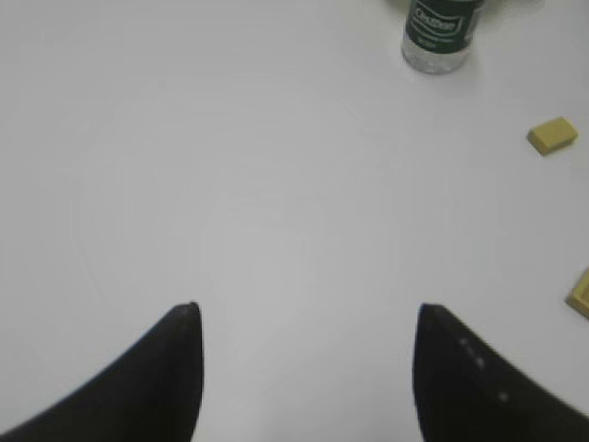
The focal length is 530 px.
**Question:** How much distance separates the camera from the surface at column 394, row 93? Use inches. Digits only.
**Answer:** 17.7

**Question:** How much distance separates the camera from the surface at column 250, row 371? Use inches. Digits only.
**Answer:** 13.1

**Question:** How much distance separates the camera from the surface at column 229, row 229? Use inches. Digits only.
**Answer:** 15.1

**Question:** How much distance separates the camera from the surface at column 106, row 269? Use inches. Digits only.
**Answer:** 14.4

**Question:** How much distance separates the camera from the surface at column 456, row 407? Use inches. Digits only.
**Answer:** 3.7

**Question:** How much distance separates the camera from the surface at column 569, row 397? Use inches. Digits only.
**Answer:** 13.0

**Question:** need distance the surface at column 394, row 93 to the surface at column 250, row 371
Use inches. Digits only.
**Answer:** 10.2

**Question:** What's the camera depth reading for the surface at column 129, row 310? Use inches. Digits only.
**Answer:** 13.9

